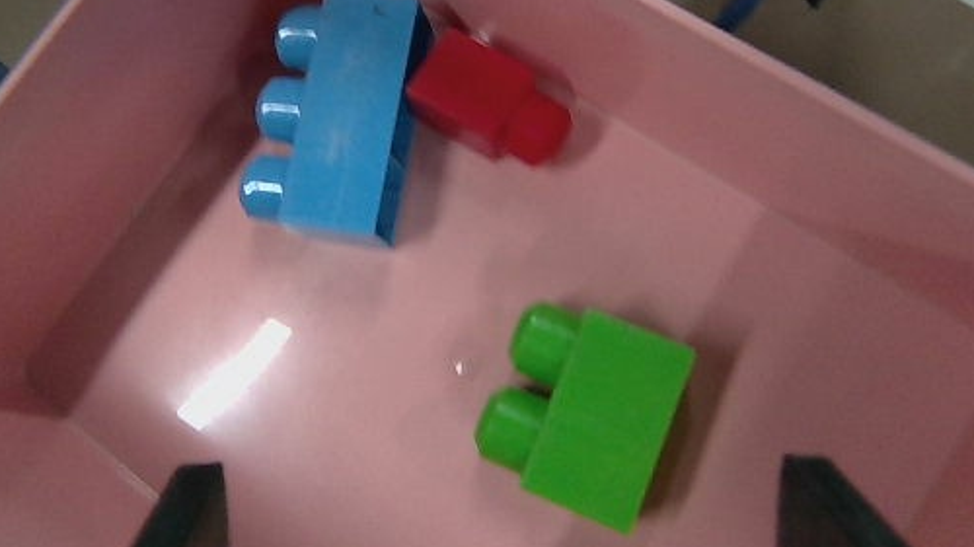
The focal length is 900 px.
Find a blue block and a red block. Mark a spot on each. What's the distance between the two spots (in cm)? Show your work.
Blue block: at (359, 43), depth ≈ 34.1 cm
Red block: at (472, 88), depth ≈ 33.5 cm
Difference in the image plane ≈ 4.6 cm
Depth difference = 34.1 - 33.5 = 0.6 cm
Total distance = sqrt(difference in the image plane^2 + depth difference^2) = sqrt(4.6^2 + 0.6^2) = 4.6 cm
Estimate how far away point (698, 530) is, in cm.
31.1
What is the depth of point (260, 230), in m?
0.364
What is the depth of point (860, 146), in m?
0.246
